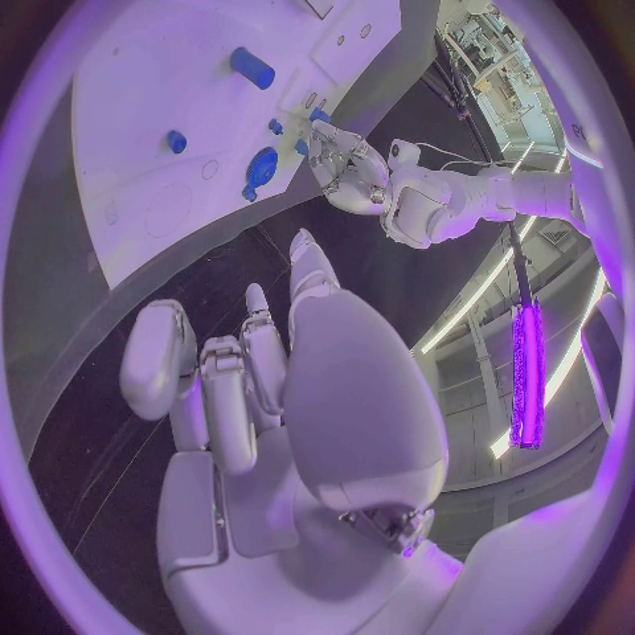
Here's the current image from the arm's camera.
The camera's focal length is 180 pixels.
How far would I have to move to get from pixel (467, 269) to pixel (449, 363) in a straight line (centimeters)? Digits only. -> 168.1
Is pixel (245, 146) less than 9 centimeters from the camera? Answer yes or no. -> No.
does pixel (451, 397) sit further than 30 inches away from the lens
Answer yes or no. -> Yes.
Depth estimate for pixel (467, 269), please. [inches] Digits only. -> 37.3
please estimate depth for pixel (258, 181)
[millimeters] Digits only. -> 250
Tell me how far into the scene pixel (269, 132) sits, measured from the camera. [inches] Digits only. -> 7.8
